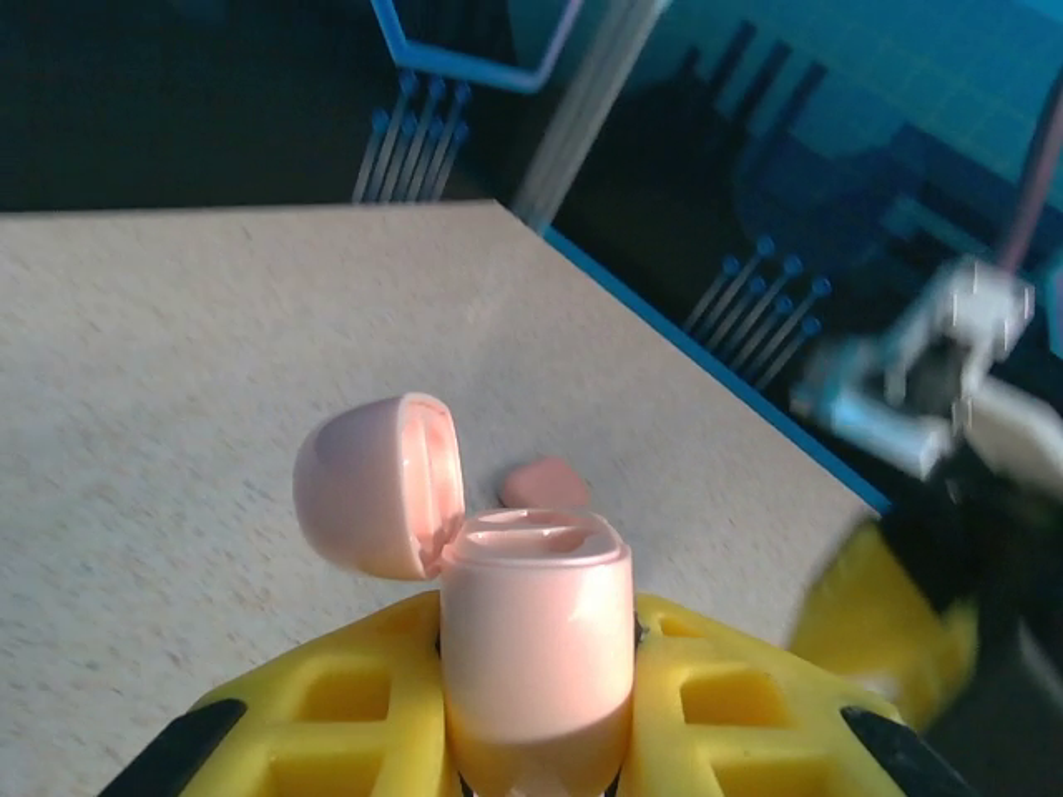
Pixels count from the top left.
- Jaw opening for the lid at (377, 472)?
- Maybe 0.021m.
